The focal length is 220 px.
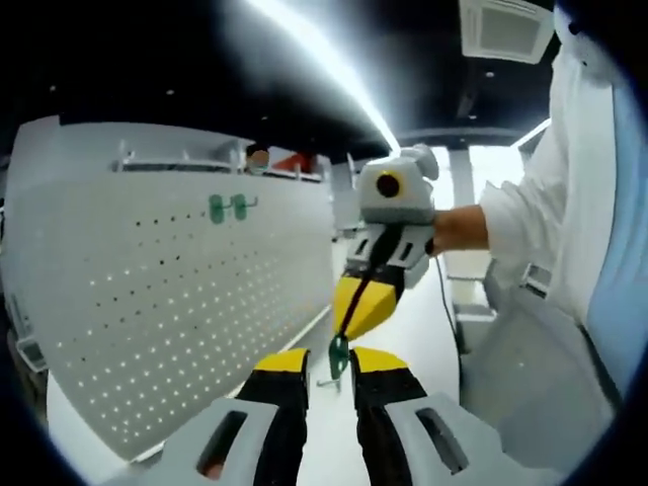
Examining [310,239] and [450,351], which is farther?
[310,239]

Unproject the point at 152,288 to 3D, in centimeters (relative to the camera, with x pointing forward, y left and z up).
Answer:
(19.8, 21.6, -5.0)

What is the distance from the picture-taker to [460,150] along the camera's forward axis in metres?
4.194

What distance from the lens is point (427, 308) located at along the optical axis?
0.559 m

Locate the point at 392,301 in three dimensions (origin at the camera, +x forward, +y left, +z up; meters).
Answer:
(0.149, -0.047, -0.039)

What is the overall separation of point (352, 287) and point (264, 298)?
0.279 metres

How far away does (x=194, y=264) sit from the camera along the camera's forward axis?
260 millimetres

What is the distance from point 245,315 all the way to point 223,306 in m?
0.054

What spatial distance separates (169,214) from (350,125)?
4.465 m

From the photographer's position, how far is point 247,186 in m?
0.351

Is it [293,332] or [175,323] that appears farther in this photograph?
[293,332]

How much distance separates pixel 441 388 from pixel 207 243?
438 millimetres

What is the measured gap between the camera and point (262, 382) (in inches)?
2.88

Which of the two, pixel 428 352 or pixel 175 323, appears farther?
pixel 428 352

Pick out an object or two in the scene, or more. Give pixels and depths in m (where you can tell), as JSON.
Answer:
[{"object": "green hook assembly", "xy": [338, 356], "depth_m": 0.134}, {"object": "white perforated mounting plate", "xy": [152, 304], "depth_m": 0.195}, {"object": "white coat", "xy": [577, 253]}]

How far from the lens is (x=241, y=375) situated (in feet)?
1.043

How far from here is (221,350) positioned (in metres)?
0.287

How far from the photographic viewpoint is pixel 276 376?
7.9cm
